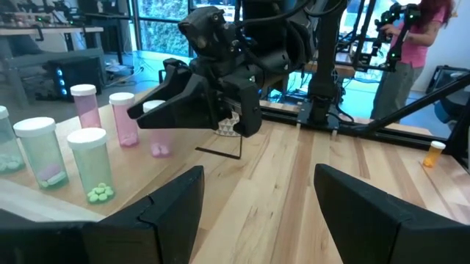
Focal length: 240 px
With respect to the fingers, the pink white-capped medicine bottle located at x=160, y=135 is located on the left.
Ignoring sideways offset, the white cap located at x=34, y=127 is ahead of the fingertips along the gripper's pointing direction by 84 mm.
Looking through the camera, the pink white-capped medicine bottle located at x=160, y=135 is about 269 mm away.
Compared with the fingertips, the white cap located at x=34, y=127 sits off to the side by 174 mm left.
